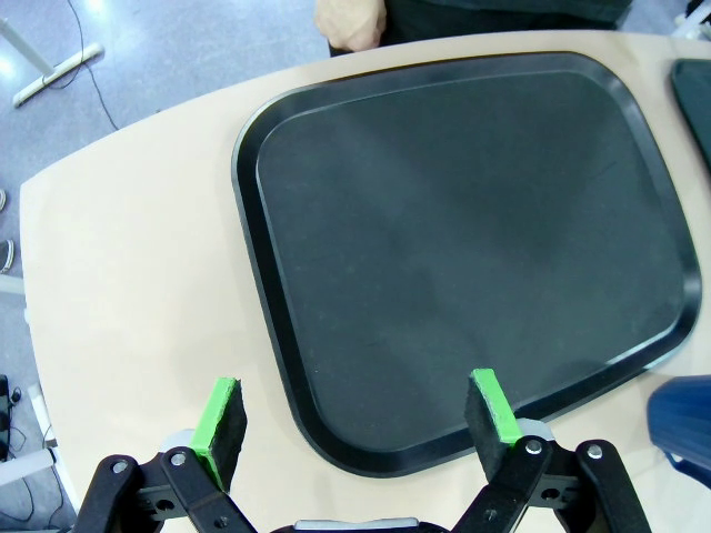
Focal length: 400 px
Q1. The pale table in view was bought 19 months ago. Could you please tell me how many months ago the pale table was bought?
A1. The pale table was bought 19 months ago.

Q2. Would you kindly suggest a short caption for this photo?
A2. Black tray on a pale table

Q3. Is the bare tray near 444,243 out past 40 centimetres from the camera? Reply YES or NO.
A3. NO

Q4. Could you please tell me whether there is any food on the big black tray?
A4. No, there isn't.

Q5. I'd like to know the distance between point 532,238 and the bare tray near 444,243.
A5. 6.5 centimetres

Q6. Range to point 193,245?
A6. 25.6 centimetres

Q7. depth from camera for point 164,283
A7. 25.1 centimetres

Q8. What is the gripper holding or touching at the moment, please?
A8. Nothing, it appears empty.

